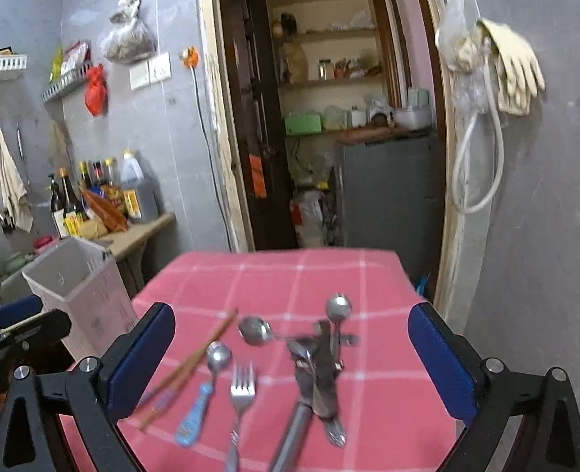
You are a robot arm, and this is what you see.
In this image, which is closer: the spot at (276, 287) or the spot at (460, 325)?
The spot at (276, 287), it seems.
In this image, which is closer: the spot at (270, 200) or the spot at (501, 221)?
The spot at (501, 221), it seems.
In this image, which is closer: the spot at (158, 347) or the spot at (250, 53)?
The spot at (158, 347), it seems.
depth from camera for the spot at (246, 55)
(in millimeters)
1353 mm.
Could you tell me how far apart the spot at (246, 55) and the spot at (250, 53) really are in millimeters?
Roughly 26 mm.
